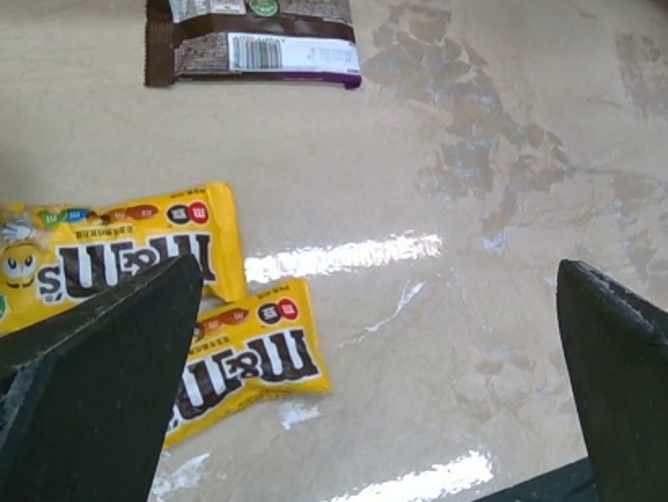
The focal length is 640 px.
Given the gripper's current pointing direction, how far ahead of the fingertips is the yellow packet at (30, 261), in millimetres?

around 79 millimetres

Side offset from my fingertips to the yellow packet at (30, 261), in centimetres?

left by 16.4 centimetres

